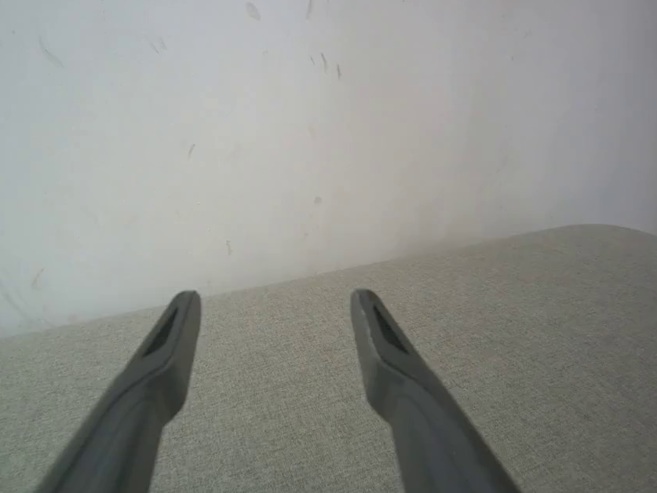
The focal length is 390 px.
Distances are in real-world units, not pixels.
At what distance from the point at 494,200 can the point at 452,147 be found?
0.430 ft

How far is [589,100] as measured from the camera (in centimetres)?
62.6

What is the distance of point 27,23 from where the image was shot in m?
0.32

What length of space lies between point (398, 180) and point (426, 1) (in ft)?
0.71

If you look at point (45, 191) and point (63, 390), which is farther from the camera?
point (45, 191)

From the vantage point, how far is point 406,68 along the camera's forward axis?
19.17 inches

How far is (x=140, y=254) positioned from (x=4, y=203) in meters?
0.15

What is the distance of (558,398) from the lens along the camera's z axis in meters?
0.25

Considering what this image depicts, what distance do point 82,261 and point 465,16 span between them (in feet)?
1.80

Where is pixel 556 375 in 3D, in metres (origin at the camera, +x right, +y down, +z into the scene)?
(0.146, 0.084, 0.263)

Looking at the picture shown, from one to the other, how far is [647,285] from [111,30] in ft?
1.84

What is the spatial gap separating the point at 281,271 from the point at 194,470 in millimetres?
356

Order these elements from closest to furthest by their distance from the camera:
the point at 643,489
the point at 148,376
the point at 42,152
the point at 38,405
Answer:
the point at 148,376 < the point at 643,489 < the point at 38,405 < the point at 42,152

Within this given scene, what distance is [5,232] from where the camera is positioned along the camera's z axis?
1.274 ft

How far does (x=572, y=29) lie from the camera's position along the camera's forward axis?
557mm

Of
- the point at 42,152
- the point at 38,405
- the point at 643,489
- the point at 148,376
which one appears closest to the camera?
the point at 148,376

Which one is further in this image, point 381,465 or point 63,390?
point 63,390

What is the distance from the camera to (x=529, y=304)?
0.34 meters

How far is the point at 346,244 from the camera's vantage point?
564mm

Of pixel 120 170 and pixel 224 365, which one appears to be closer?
pixel 224 365

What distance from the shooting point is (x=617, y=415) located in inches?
9.20

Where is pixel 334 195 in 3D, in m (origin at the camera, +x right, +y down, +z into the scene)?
(0.007, -0.067, 0.525)

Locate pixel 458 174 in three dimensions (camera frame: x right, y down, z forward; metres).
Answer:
(0.187, -0.104, 0.587)
